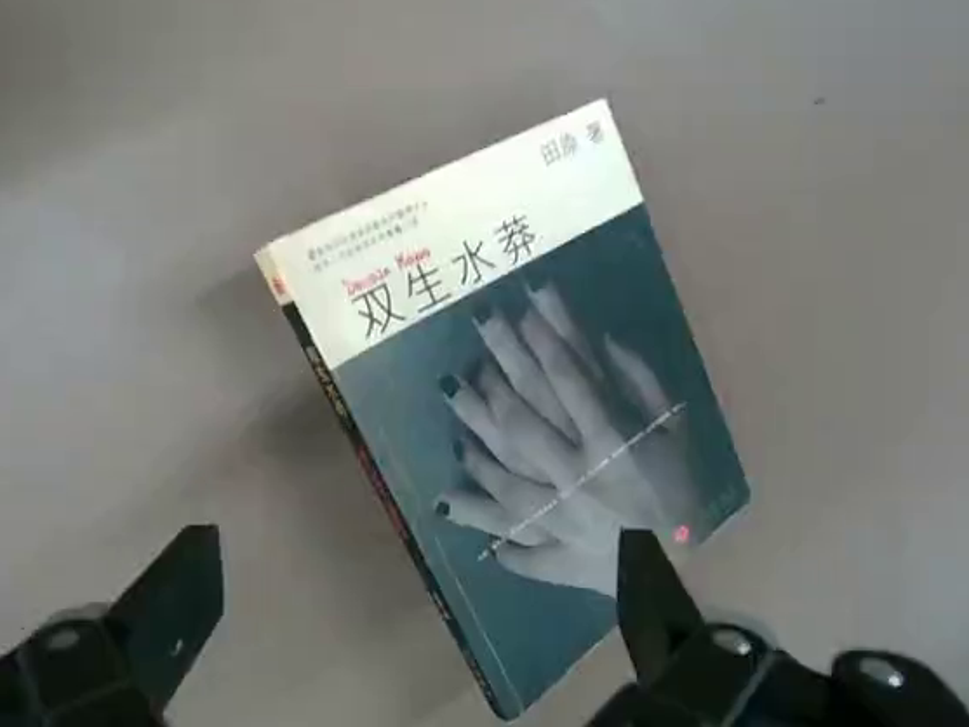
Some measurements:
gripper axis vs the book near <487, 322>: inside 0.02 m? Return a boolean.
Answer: False
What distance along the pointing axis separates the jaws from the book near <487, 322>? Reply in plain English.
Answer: The forward distance from the fingertips along the gripper's axis to the book near <487, 322> is 12 cm.
